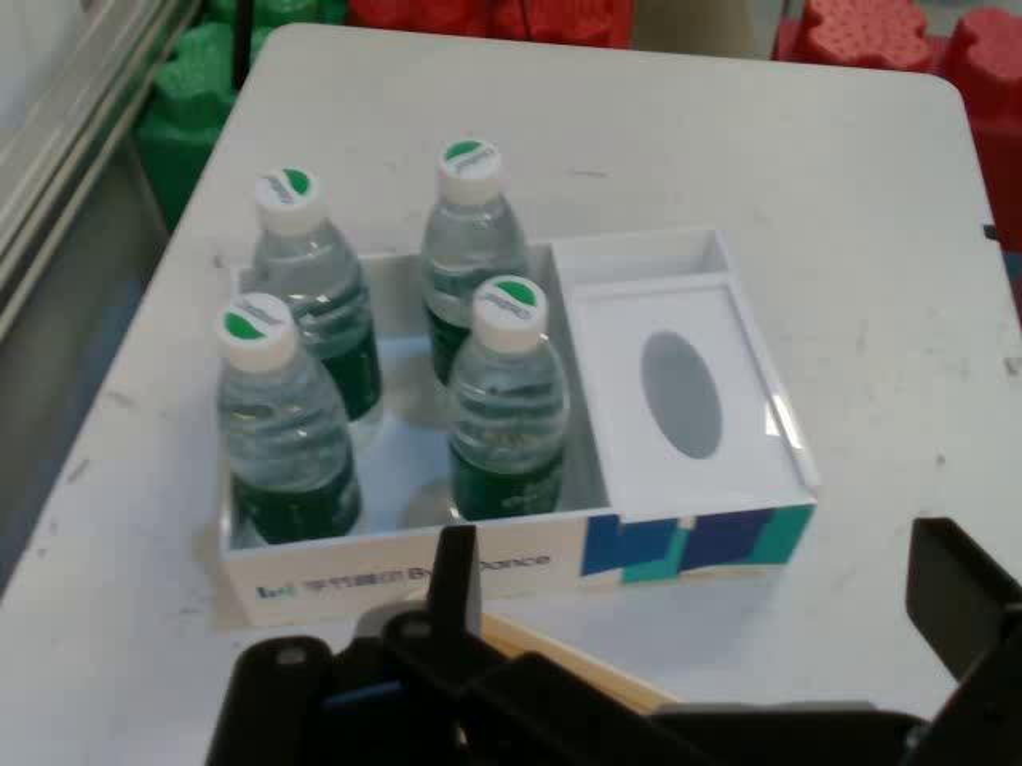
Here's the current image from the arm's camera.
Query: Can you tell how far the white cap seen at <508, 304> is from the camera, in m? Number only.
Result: 0.412
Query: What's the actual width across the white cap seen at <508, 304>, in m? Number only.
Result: 0.031
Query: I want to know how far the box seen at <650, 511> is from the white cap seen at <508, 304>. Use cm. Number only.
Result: 14.0
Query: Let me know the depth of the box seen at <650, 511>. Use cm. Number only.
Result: 48.2
